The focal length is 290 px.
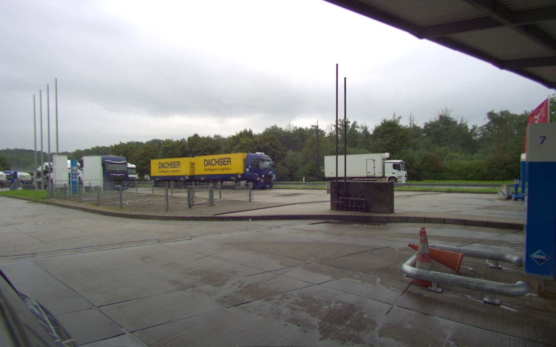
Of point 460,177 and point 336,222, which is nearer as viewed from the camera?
point 336,222

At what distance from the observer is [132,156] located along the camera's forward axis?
74794 millimetres

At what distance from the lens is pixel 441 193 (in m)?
22.3

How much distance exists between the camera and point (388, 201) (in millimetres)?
9515

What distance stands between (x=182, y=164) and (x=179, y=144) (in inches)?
1151

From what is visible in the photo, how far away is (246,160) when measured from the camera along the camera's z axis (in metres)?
31.4

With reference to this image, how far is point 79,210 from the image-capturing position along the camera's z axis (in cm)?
1361

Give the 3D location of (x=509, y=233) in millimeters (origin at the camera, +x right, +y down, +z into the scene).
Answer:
(5674, 1419, 6954)

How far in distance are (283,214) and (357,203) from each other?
2.61 m

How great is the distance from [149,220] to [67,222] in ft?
9.31

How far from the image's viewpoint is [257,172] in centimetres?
3059

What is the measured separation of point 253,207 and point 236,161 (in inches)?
806

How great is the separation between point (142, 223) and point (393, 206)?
8383 mm

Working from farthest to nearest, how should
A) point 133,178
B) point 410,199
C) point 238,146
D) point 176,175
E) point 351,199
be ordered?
point 238,146, point 133,178, point 176,175, point 410,199, point 351,199

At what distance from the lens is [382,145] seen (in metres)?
43.2

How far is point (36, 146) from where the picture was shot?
30.0 metres

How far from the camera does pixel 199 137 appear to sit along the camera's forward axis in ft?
220

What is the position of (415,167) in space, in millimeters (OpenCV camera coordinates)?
(19962, -658, 40606)

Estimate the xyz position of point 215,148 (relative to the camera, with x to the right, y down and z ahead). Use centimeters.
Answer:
(-1202, -491, 5966)

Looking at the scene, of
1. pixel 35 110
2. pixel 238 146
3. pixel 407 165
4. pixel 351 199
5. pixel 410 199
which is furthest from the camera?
pixel 238 146

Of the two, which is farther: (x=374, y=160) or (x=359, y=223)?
(x=374, y=160)

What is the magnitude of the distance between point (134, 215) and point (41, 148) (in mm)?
25203

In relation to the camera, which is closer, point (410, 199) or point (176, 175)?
point (410, 199)
